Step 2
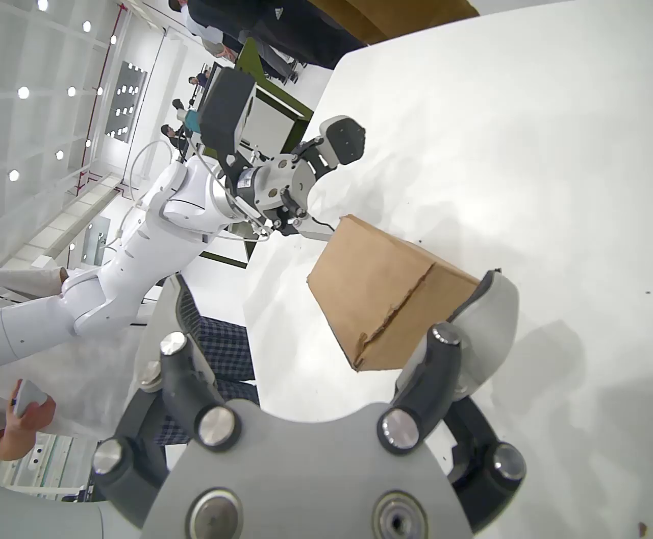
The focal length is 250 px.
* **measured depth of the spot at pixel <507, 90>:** 18.6 cm
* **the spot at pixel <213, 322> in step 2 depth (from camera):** 79.3 cm
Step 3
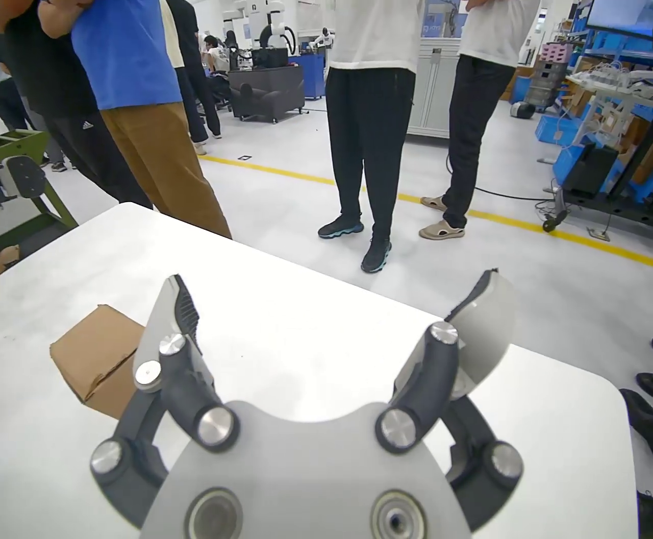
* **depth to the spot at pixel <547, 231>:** 145.4 cm
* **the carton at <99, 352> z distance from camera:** 22.1 cm
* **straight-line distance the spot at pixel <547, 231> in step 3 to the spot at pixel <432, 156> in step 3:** 134.0 cm
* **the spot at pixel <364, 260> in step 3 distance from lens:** 124.2 cm
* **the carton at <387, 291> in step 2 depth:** 13.8 cm
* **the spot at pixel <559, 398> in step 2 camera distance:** 12.0 cm
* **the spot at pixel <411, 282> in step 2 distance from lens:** 12.7 cm
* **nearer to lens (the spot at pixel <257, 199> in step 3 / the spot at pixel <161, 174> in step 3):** the spot at pixel <161, 174> in step 3
